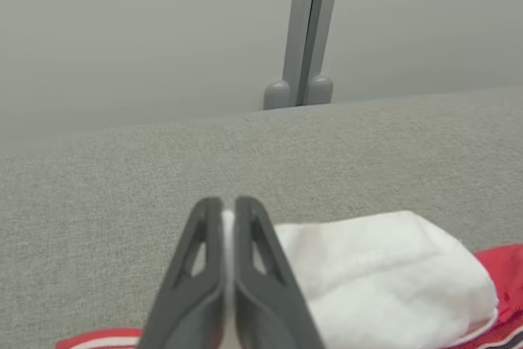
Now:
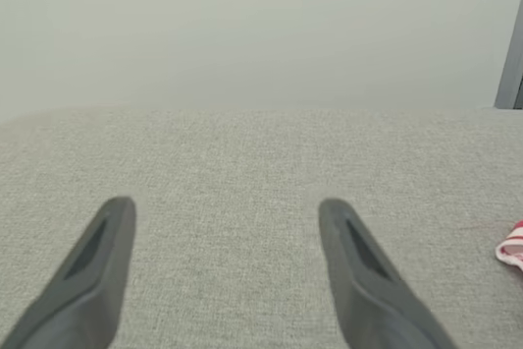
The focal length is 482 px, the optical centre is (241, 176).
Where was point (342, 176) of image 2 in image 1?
[124, 274]
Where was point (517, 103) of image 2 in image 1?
[303, 75]
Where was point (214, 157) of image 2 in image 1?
out of view
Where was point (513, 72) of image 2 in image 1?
[297, 44]
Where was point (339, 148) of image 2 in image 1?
[116, 219]
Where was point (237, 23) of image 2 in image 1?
out of view
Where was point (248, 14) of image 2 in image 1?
out of view
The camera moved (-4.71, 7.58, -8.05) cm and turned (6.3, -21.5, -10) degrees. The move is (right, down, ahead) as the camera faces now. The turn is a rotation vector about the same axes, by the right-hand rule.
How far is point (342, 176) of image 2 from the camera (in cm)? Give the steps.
Same point in image 1: (124, 274)
Lens distortion: small
With the camera's turn undone = (124, 274) rotated by (-6.3, 21.5, 10) degrees = (286, 321)
Parallax in y = 321 − 176 = 145 px
Pixels from centre = 321 − 176 = 145 px
Depth = (focal length × move down − pixels from centre × move ahead) / parallax = (482 × 7.58 − 145 × (-8.05)) / 145 = (3653.56 − (-1167.25)) / 145 = 4820.81 / 145 = 33.2 cm
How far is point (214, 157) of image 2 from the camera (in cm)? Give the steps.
Same point in image 1: out of view, so can't triangulate
Depth by eye ≈ 37.2 cm
